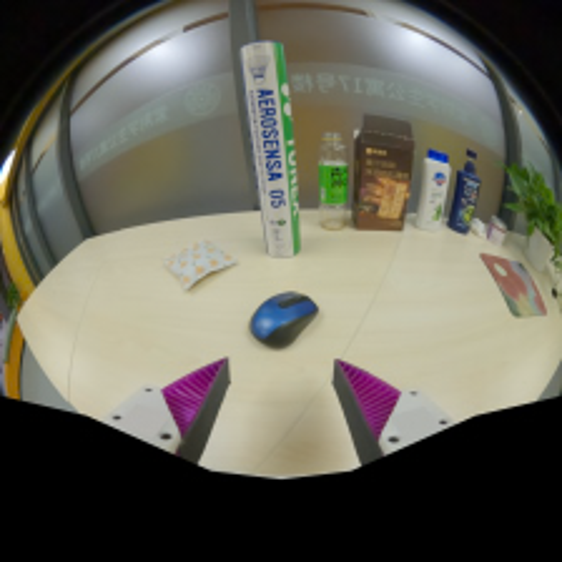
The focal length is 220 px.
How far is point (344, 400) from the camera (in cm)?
11.6
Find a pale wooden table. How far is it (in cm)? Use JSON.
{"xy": [151, 314], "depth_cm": 31.6}
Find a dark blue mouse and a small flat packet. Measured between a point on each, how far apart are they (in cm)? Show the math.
Dark blue mouse: pixel (284, 317), depth ~ 25.2 cm
Small flat packet: pixel (201, 262), depth ~ 36.9 cm
Offset across the image ~ 16.2 cm
Depth offset = 36.9 - 25.2 = 11.7 cm
Distance = sqrt(offset across the image**2 + depth offset**2) = sqrt(16.2**2 + 11.7**2) = 20.0 cm
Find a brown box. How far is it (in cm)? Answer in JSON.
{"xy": [382, 174], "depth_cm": 36.4}
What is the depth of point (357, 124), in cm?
46.3
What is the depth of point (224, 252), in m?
0.406
